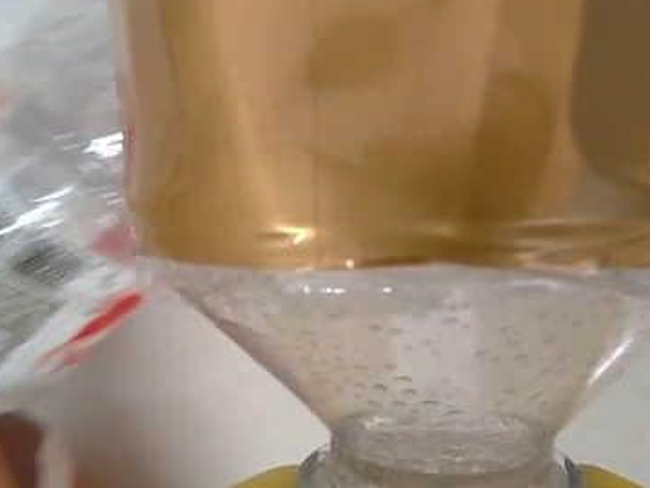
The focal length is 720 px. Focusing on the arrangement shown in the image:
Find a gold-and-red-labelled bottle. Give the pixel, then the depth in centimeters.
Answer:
(445,58), 4.5 centimeters

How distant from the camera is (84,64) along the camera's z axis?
0.16m

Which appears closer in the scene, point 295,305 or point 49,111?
point 295,305

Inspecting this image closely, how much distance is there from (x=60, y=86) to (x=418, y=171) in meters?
0.13

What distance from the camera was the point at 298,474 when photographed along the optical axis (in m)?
0.09

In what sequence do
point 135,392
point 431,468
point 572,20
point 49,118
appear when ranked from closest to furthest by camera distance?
point 572,20 < point 431,468 < point 49,118 < point 135,392

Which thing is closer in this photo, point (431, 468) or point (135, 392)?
point (431, 468)

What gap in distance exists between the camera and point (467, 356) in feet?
0.19

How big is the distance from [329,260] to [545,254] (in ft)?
0.05

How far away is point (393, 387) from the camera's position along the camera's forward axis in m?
0.06

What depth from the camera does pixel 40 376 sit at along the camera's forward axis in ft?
0.62

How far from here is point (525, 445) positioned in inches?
2.63

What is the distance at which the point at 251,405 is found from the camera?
198 millimetres

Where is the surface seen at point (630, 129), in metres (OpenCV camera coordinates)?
(0.021, -0.008, 0.046)

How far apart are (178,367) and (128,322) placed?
22 mm

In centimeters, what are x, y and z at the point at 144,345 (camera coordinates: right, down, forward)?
(-5.1, 2.9, 21.4)

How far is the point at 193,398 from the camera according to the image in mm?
205
